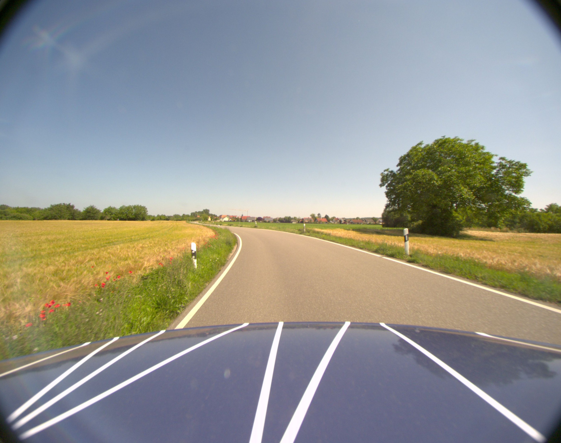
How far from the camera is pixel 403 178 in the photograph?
32050 millimetres

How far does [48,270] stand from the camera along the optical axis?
6.81 m

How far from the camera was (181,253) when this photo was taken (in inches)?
370

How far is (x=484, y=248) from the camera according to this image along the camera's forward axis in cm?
1448

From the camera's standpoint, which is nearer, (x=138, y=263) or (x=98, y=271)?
(x=98, y=271)

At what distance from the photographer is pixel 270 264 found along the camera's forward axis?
7.34 metres

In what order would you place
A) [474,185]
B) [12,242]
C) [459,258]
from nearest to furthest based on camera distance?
[459,258] < [12,242] < [474,185]

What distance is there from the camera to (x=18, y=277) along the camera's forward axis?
6.00 metres

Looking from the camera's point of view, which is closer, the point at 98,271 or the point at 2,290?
the point at 2,290

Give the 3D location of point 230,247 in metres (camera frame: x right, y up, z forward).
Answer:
(-2.79, -1.29, 10.69)

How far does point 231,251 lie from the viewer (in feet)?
36.0

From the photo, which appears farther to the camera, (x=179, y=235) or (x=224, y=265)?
(x=179, y=235)

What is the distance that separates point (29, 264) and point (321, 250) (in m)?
12.8

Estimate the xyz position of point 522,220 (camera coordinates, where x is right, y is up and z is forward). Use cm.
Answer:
(5046, 57, 4128)

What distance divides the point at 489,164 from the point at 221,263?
35884 millimetres

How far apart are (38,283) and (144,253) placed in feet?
14.7

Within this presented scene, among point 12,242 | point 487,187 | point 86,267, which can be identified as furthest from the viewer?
point 487,187

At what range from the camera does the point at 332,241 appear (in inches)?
507

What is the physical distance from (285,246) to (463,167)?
28.2 meters

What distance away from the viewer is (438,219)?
2934 cm

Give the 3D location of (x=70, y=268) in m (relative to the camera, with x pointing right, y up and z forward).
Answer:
(-7.66, -1.64, 7.15)

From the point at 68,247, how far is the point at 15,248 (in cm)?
217

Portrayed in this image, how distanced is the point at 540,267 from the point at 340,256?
7.83 meters
